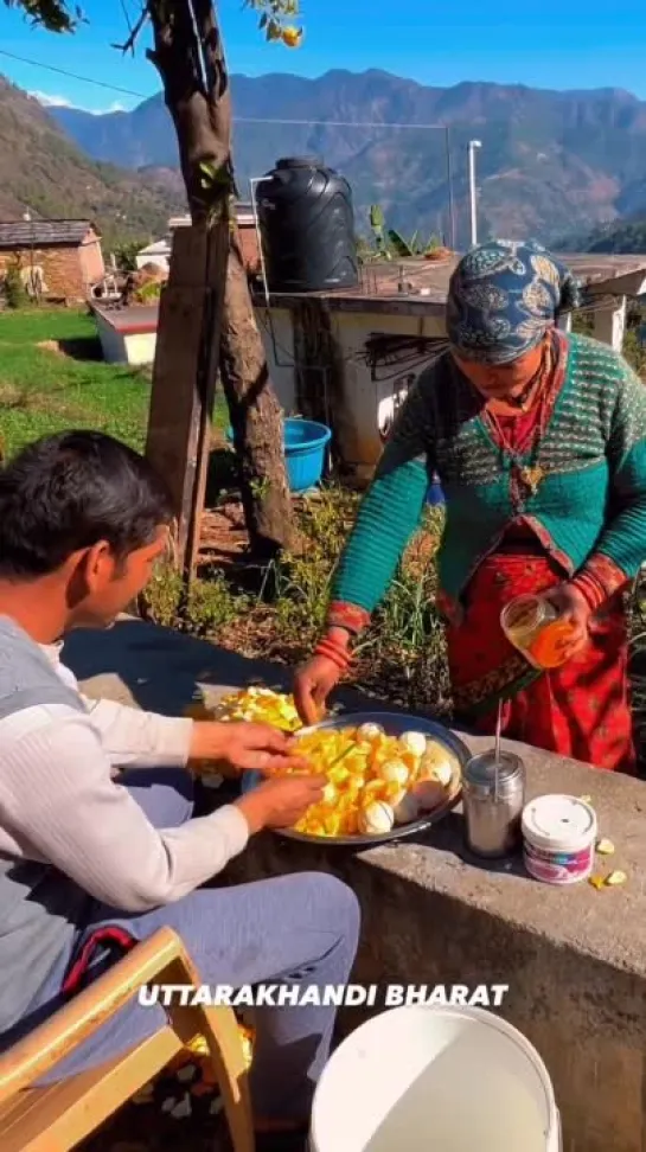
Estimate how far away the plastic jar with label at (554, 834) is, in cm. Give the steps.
Opposite edges: (558, 794), (558, 885)
Physical size ≈ 19.6 cm
Apparent size = 885 - 794 = 91 px
Focal length ≈ 910 px
Distance from the camera = focal length · physical size / apparent size = 910 · 19.6 / 91 = 196.0 cm
